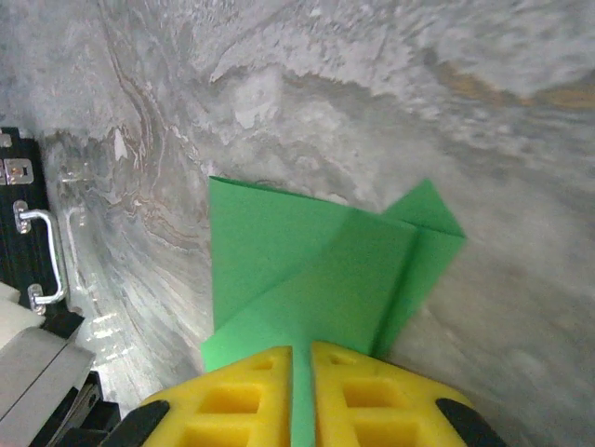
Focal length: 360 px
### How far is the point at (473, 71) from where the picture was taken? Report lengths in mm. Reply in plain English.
62mm from the camera.

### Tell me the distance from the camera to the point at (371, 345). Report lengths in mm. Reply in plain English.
I'd say 80mm.

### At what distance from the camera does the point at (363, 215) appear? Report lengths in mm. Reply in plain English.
It's about 79mm away.

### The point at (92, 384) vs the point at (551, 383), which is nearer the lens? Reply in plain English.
Looks like the point at (551, 383).

